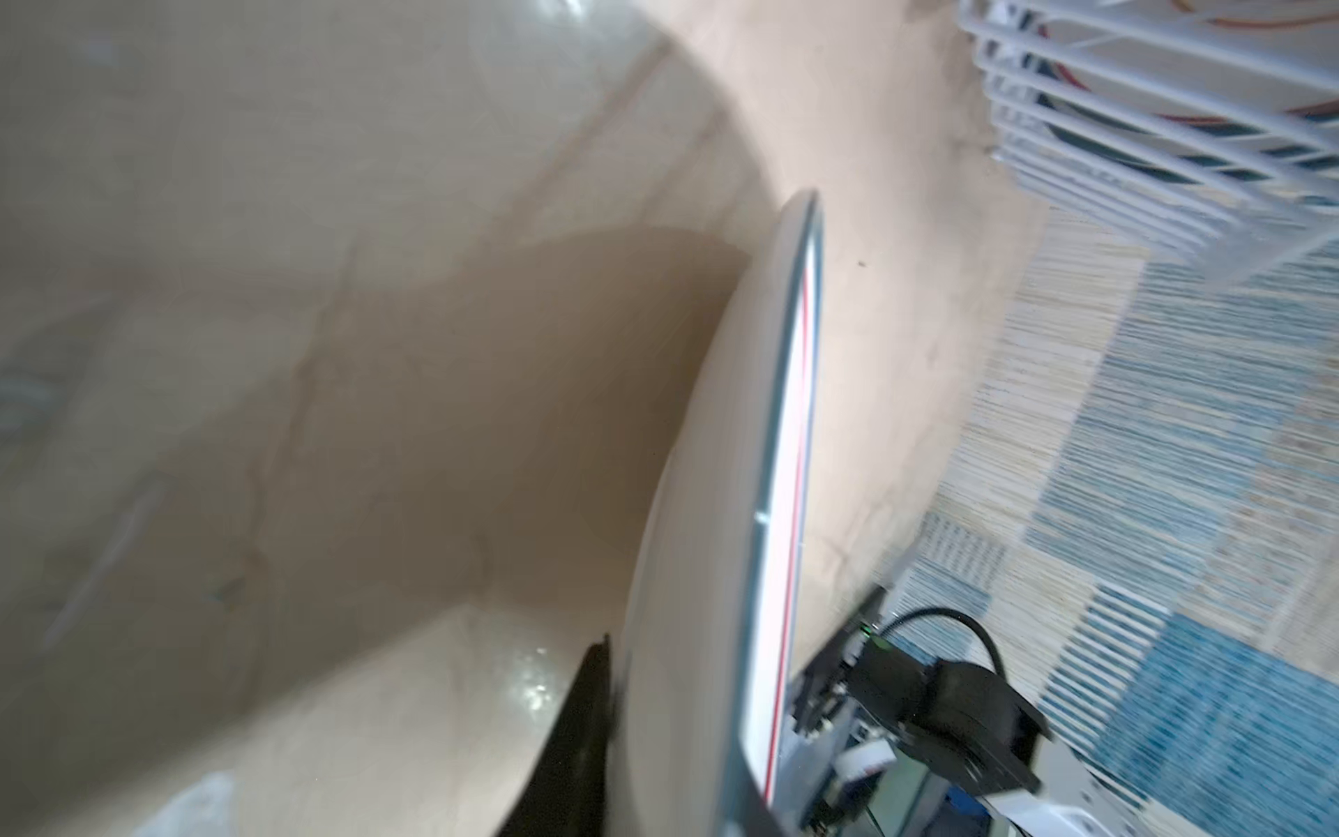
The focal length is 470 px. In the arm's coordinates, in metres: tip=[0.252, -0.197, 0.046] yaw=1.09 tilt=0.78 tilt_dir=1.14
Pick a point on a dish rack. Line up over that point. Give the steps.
Dish rack: at (1155, 129)
Where the gripper would land: (537, 578)
Offset right in the picture ≈ 0.217 m
Offset up in the picture ≈ 0.100 m
Picture right, in the arm's axes = (cos(yaw), sin(yaw)) = (cos(1.09), sin(1.09)) = (0.462, 0.887)
Picture up, in the arm's axes = (-sin(yaw), cos(yaw)) = (-0.887, 0.462)
Move = offset right × picture right + offset up × picture up = 0.217 × (0.462, 0.887) + 0.100 × (-0.887, 0.462) = (0.012, 0.239) m
New position = tip + move = (0.252, -0.197) + (0.012, 0.239) = (0.264, 0.042) m
Length of the move = √(0.012² + 0.239²) = 0.239 m
Already lined up (within 0.02 m)? 0.239 ≥ 0.02, so no
